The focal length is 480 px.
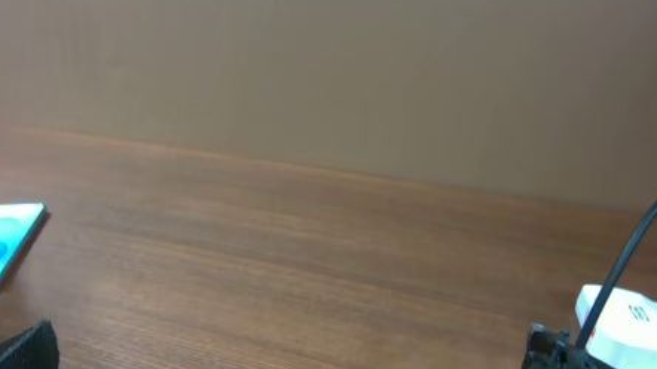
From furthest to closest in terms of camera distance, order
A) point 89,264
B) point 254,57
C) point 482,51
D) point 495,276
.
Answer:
point 254,57 → point 482,51 → point 495,276 → point 89,264

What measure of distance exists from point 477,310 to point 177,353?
239mm

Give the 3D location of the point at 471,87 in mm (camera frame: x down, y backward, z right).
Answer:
(-112, -567, 164)

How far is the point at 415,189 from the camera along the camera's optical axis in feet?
1.969

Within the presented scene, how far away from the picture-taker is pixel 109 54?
0.644 metres

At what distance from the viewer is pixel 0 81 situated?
2.299 ft

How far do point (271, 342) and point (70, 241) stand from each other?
0.235 m

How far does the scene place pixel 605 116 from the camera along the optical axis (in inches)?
21.76

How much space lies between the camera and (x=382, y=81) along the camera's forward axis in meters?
0.584

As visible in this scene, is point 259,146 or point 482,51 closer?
point 482,51

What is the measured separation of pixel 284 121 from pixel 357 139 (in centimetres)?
9.8

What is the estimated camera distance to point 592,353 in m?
0.329

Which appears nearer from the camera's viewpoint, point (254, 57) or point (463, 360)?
point (463, 360)

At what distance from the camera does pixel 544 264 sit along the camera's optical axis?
47.5 centimetres

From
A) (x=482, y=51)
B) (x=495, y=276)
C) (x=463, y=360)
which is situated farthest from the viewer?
(x=482, y=51)

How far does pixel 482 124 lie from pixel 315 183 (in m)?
0.210

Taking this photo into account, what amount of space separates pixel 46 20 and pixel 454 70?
554 mm

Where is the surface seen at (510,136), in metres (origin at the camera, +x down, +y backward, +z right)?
(-0.057, -0.582, 0.212)

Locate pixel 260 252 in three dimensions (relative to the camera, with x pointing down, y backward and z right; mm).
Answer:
(64, -457, -65)

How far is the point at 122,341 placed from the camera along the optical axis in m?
0.341

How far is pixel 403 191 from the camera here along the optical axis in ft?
1.963

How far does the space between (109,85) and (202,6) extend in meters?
0.192

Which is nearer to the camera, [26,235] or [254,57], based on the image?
[26,235]
